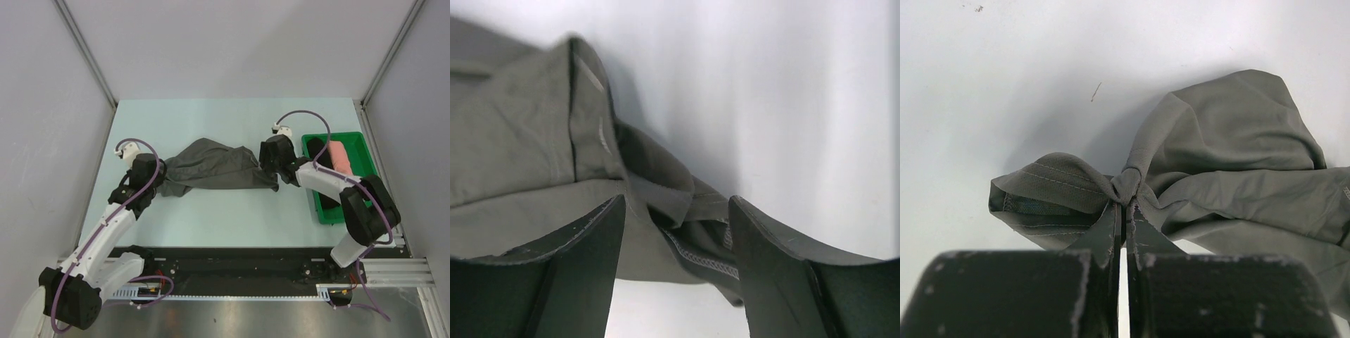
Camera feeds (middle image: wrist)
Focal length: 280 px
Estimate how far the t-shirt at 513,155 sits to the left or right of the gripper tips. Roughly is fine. Left by 13 centimeters
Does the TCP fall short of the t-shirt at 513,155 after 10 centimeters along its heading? No
